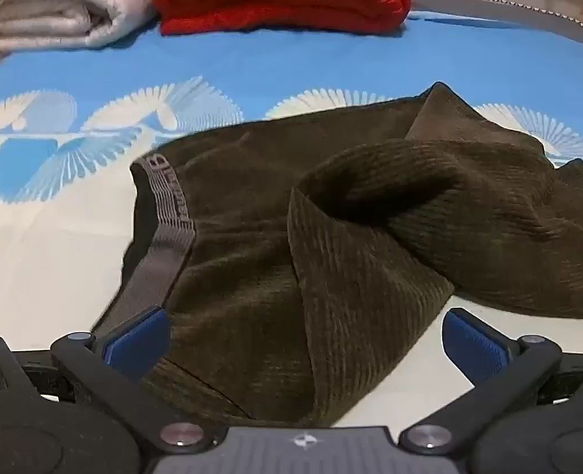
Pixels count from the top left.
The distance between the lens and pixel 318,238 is 38 cm.
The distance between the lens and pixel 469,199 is 37 cm.
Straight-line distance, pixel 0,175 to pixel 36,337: 31 cm.
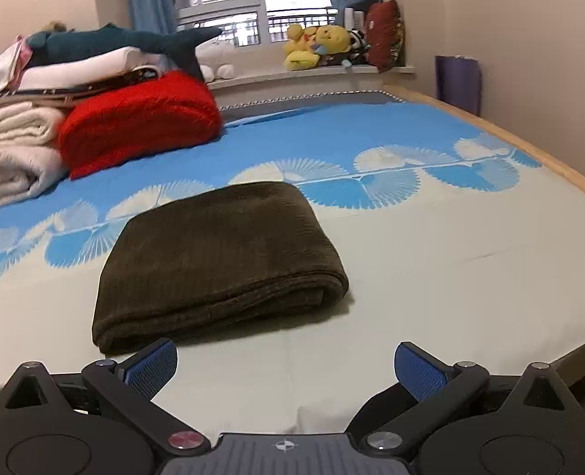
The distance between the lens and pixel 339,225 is 57 cm.
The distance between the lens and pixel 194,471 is 5 cm.
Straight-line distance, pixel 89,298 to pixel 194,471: 53 cm.
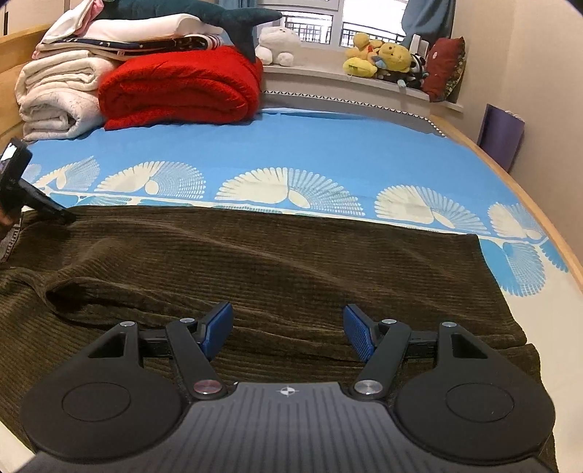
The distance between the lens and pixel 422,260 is 39 cm.
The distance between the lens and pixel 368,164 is 65 cm.
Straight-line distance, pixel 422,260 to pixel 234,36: 95 cm.
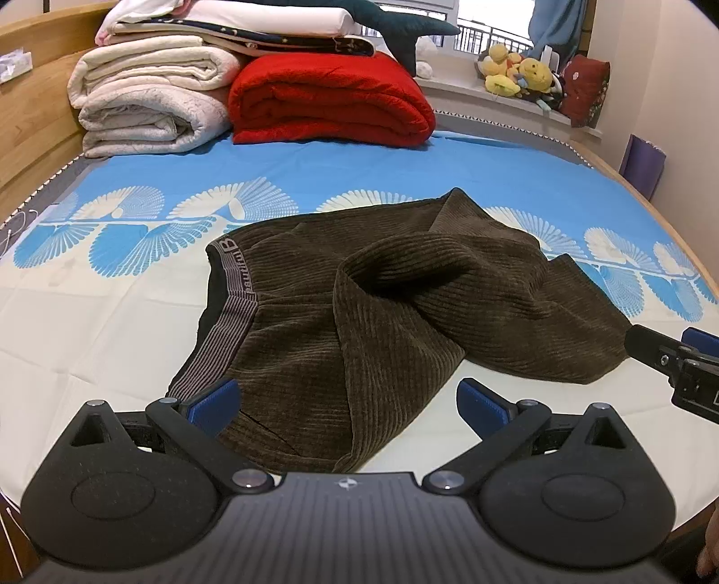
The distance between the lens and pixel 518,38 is 146 cm.
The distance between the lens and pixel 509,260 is 40 cm.
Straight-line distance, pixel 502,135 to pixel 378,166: 71 cm.
